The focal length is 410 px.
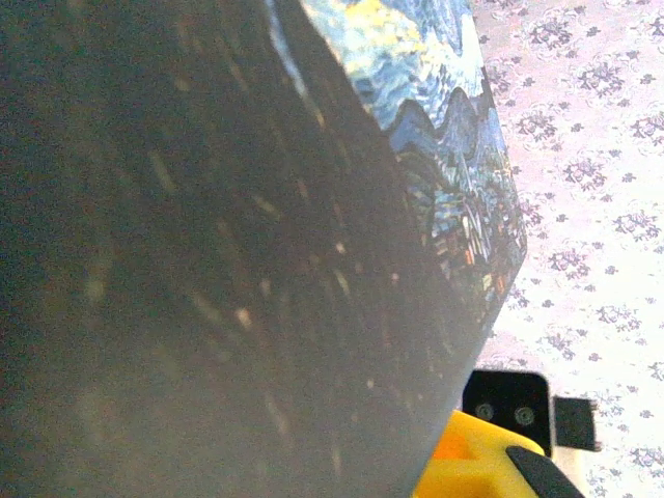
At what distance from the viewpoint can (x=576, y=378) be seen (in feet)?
1.774

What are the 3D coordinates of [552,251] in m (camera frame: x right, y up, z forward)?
(0.288, -0.003, 0.542)

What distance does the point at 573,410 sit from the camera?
192mm

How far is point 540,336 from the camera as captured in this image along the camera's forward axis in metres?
0.557

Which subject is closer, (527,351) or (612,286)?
(612,286)

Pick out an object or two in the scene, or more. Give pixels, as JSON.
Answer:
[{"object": "box", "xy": [435, 156]}]

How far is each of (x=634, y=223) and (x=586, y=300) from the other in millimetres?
111

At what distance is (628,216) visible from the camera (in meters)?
0.501

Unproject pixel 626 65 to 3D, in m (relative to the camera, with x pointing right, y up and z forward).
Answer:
(0.352, 0.224, 0.490)

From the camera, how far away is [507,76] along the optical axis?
54.9 cm

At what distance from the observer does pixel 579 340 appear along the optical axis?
0.535 metres

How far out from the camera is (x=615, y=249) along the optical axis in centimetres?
51.0

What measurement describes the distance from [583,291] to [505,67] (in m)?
0.316

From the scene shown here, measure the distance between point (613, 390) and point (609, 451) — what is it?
0.084 metres

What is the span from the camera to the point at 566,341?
1.779 feet

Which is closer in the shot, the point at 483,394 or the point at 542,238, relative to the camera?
the point at 483,394

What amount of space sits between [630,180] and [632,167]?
15 millimetres
